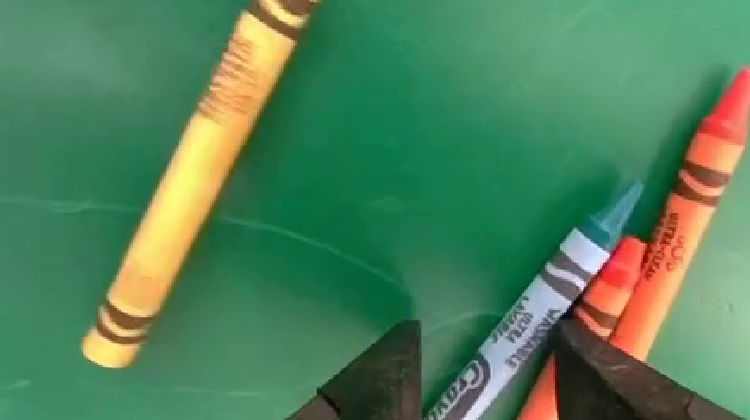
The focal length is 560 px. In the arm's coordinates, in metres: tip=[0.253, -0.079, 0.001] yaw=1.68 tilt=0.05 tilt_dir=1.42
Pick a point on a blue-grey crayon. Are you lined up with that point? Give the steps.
Blue-grey crayon: at (521, 346)
Where the gripper would land: (495, 342)
Offset right in the picture ≈ 0.005 m
Offset up in the picture ≈ -0.001 m
Picture right, in the arm's axes = (cos(yaw), sin(yaw)) = (cos(1.68), sin(1.68)) = (-0.109, 0.994)
Picture up, in the arm's axes = (-sin(yaw), cos(yaw)) = (-0.994, -0.109)
Move = offset right × picture right + offset up × picture up = 0.005 × (-0.109, 0.994) + (-0.001) × (-0.994, -0.109) = (0.000, 0.005) m
Goal = tip + move = (0.253, -0.079) + (0.000, 0.005) = (0.253, -0.074) m
Distance to move = √(0.000² + 0.005²) = 0.005 m
Lined up (within 0.02 m)? 0.005 < 0.02, so yes
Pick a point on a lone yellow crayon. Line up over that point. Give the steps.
Lone yellow crayon: at (209, 155)
Where the gripper would land: (495, 342)
Offset right in the picture ≈ -0.049 m
Offset up in the picture ≈ 0.039 m
Picture right, in the arm's axes = (cos(yaw), sin(yaw)) = (cos(1.68), sin(1.68)) = (-0.109, 0.994)
Picture up, in the arm's axes = (-sin(yaw), cos(yaw)) = (-0.994, -0.109)
Move = offset right × picture right + offset up × picture up = -0.049 × (-0.109, 0.994) + 0.039 × (-0.994, -0.109) = (-0.033, -0.053) m
Goal = tip + move = (0.253, -0.079) + (-0.033, -0.053) = (0.220, -0.132) m
Distance to move = √((-0.033)² + (-0.053)²) = 0.062 m
Lined up to begin with (within 0.02 m)? 0.062 ≥ 0.02, so no
